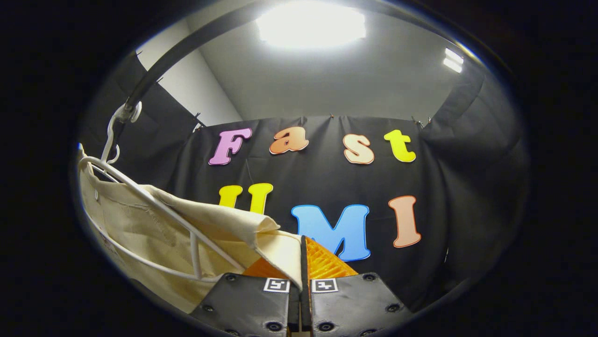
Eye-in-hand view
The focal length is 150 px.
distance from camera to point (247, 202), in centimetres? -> Around 68.3 cm.
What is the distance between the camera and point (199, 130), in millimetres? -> I'd estimate 1038 mm.
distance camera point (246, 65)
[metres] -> Somewhere near 1.476 m.
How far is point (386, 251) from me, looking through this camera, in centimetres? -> Close to 51.9 cm.
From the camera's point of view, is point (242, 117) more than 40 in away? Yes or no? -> Yes.
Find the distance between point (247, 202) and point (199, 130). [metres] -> They're about 0.910 m apart.
